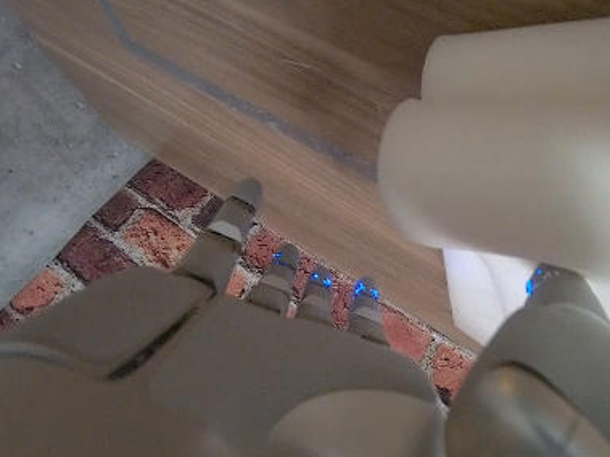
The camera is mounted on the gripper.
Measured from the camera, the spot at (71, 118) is 578mm away.
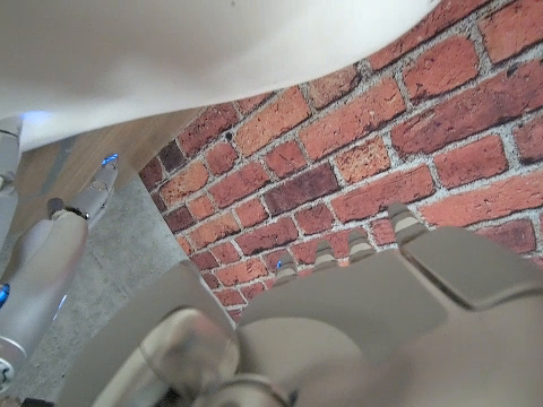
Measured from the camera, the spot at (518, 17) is 291mm away.
